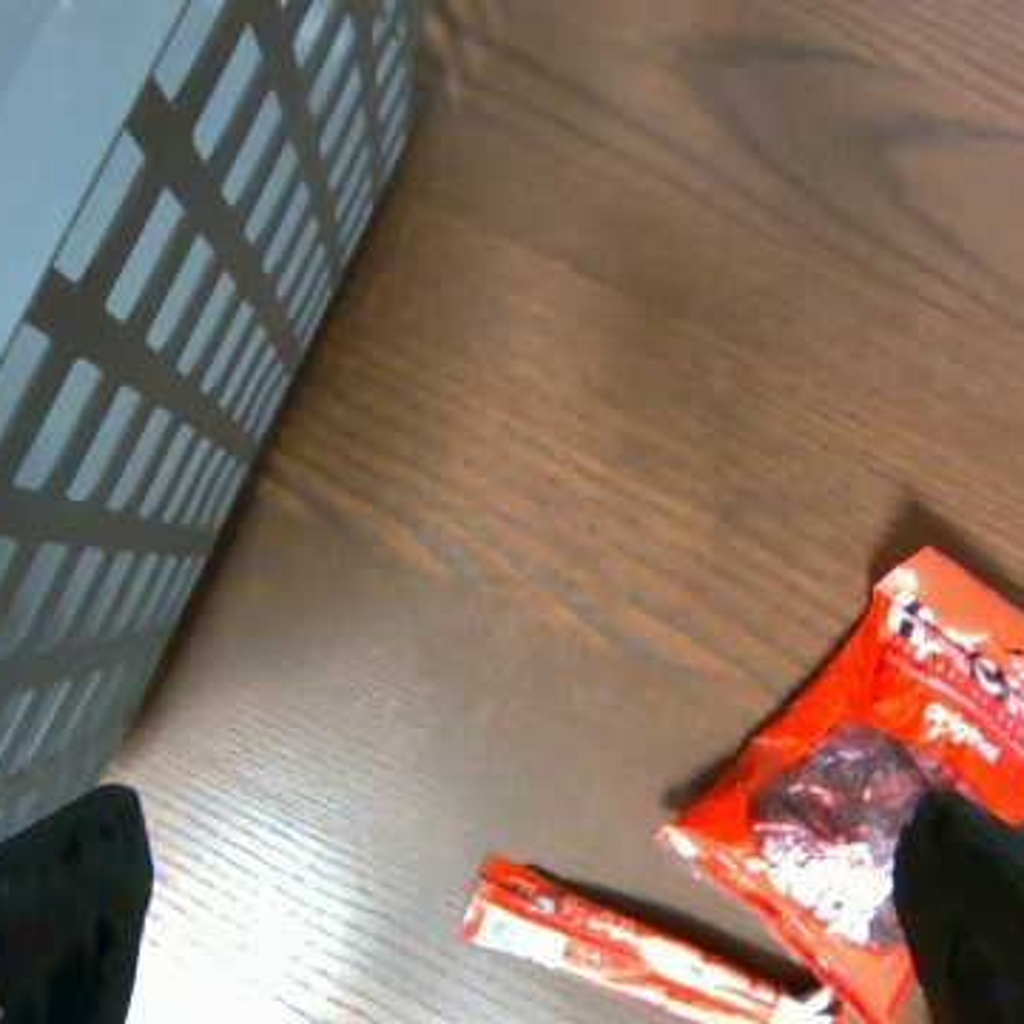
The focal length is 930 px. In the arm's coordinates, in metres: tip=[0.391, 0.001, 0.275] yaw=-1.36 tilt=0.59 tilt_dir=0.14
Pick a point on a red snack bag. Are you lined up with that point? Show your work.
Red snack bag: at (954, 701)
Where the gripper would land: (479, 689)
Gap right in the picture ≈ 0.179 m
Gap up in the picture ≈ -0.001 m
Picture right, in the arm's axes = (cos(yaw), sin(yaw)) = (cos(-1.36), sin(-1.36)) = (0.209, -0.978)
Picture up, in the arm's axes = (-sin(yaw), cos(yaw)) = (0.978, 0.209)
Move = gap right × picture right + gap up × picture up = 0.179 × (0.209, -0.978) + (-0.001) × (0.978, 0.209) = (0.036, -0.175) m
Target = tip + move = (0.391, 0.001) + (0.036, -0.175) = (0.427, -0.174) m
Length of the move = √(0.036² + (-0.175)²) = 0.179 m
Lined up (within 0.02 m)? 0.179 ≥ 0.02, so no
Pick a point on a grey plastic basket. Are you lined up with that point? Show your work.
Grey plastic basket: at (95, 183)
Where the gripper would land: (479, 689)
Gap right in the picture ≈ -0.054 m
Gap up in the picture ≈ 0.080 m
Picture right, in the arm's axes = (cos(yaw), sin(yaw)) = (cos(-1.36), sin(-1.36)) = (0.209, -0.978)
Picture up, in the arm's axes = (-sin(yaw), cos(yaw)) = (0.978, 0.209)
Move = gap right × picture right + gap up × picture up = -0.054 × (0.209, -0.978) + 0.080 × (0.978, 0.209) = (0.067, 0.070) m
Target = tip + move = (0.391, 0.001) + (0.067, 0.070) = (0.458, 0.071) m
Length of the move = √(0.067² + 0.070²) = 0.097 m
Lined up (within 0.02 m)? 0.097 ≥ 0.02, so no
